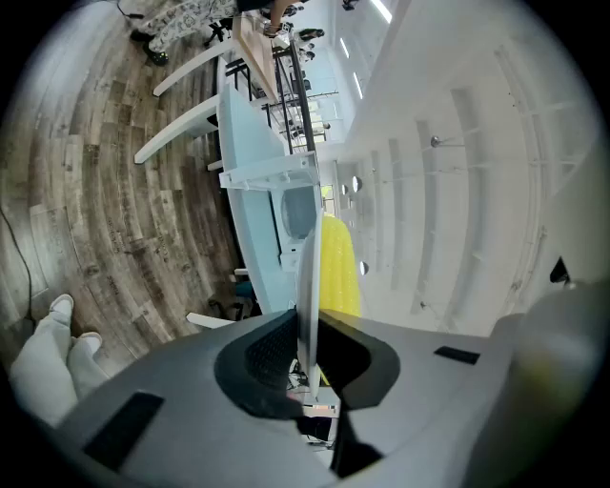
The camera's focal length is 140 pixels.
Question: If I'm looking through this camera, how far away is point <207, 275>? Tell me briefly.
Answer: 108.8cm.

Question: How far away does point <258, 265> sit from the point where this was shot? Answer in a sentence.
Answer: It's 52.1cm away.

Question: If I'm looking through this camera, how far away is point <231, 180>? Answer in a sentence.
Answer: I'd estimate 30.9cm.

